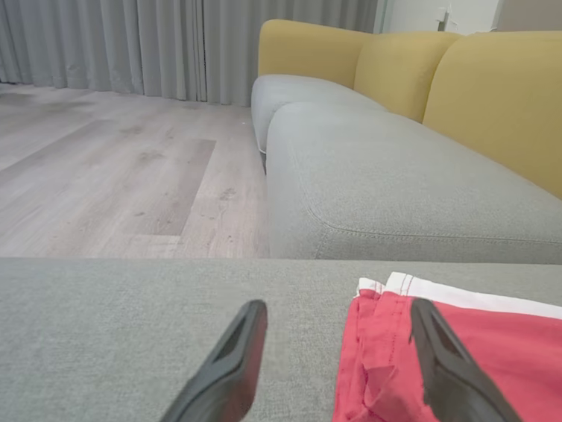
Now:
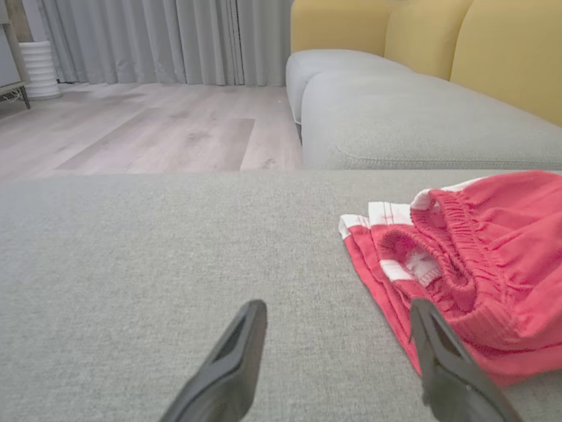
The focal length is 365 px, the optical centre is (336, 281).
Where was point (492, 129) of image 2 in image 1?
[486, 197]
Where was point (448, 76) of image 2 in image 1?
[421, 118]
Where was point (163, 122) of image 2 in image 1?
[112, 137]
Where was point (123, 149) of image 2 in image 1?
[60, 166]
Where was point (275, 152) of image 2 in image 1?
[236, 181]
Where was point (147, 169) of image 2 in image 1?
[85, 193]
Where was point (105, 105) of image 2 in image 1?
[48, 112]
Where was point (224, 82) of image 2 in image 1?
[185, 97]
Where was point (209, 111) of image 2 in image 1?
[166, 128]
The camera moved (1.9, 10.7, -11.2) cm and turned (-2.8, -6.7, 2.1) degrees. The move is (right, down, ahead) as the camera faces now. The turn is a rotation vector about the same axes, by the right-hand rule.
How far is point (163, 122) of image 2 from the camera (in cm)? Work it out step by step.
Same point in image 1: (112, 137)
Lens distortion: small
Without the rotation = (112, 137) rotated by (2.8, 6.7, -2.1) degrees = (158, 133)
Shift in y = 133 - 122 = 11 px
Pixels from centre = 133 - 281 = -148 px
Depth = (focal length * move down - pixels from centre * move ahead) / shift = (365 * 10.7 - (-148) * (-11.2)) / 11 = (3905.5 - 1657.6) / 11 = 2247.9 / 11 = 204.4 cm
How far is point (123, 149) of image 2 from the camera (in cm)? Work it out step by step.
Same point in image 1: (60, 166)
Lens distortion: too large to triangulate
Estimated depth ~ 162.4 cm
